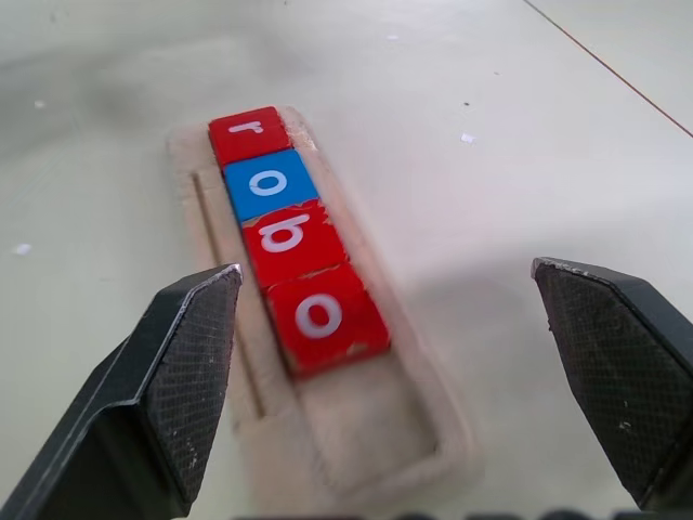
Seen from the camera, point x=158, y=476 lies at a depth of six centimetres.
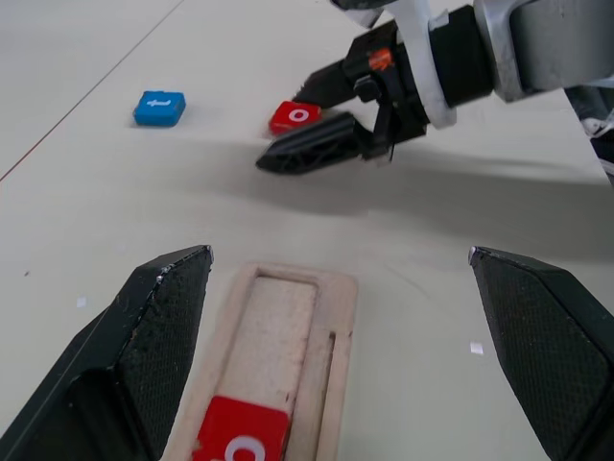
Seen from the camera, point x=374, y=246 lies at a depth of twenty centimetres.
